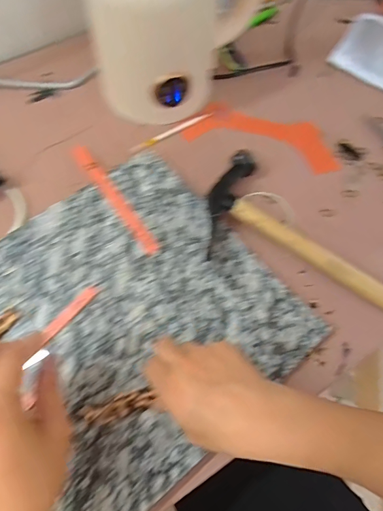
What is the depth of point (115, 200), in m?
0.43
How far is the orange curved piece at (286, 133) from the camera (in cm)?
50.7
